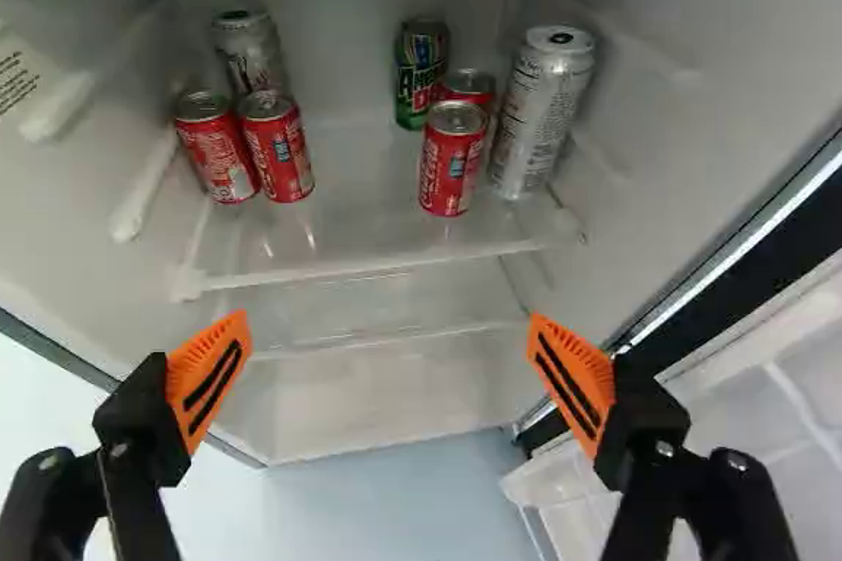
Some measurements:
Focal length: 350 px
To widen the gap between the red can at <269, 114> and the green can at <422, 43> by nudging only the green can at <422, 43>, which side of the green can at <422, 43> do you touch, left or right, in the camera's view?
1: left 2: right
1
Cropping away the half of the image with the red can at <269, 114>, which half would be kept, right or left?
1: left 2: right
2
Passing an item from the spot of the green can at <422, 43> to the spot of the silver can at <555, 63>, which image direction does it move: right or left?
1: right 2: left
1
